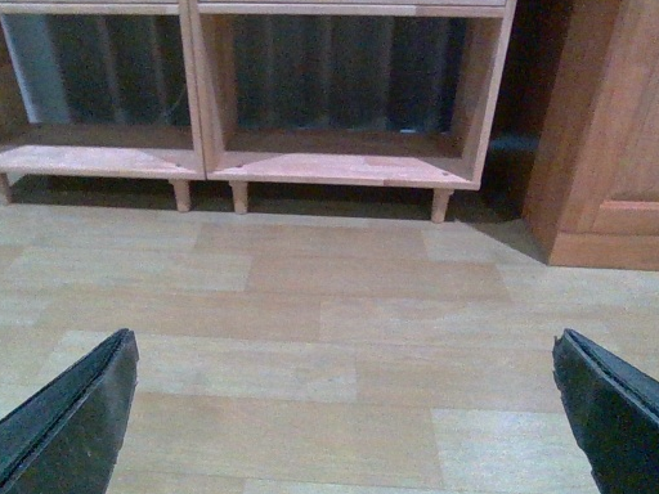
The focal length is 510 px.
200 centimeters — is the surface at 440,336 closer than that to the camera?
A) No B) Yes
B
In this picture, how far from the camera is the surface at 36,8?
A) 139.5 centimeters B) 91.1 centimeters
B
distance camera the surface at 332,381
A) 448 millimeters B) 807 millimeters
B
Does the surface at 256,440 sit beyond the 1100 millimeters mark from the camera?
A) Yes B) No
B
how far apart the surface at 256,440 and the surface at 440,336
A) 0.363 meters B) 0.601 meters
A
